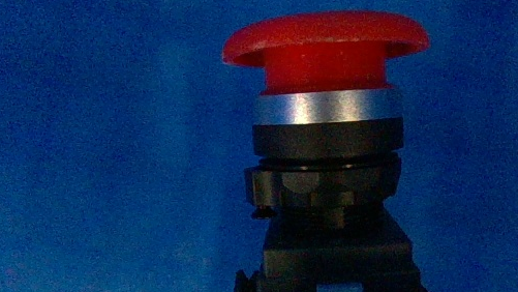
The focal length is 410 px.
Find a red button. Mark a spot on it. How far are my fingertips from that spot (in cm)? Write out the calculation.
Where the fingertips would meet: pixel (334, 286), depth ~ 10.0 cm
Red button: pixel (335, 49), depth ~ 7.3 cm
Ahead = object depth - fingertip depth = 7.3 - 10.0 = -2.7 cm
Right of the fingertips ~ -0.2 cm
Down from the fingertips ~ -4.8 cm
Straight-line distance = sqrt(ahead**2 + right**2 + down**2) = sqrt((-2.7)**2 + (-0.2)**2 + (-4.8)**2) = 5.5 cm
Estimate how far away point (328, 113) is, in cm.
7.3
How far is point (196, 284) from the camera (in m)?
0.130
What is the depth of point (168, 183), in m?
0.134
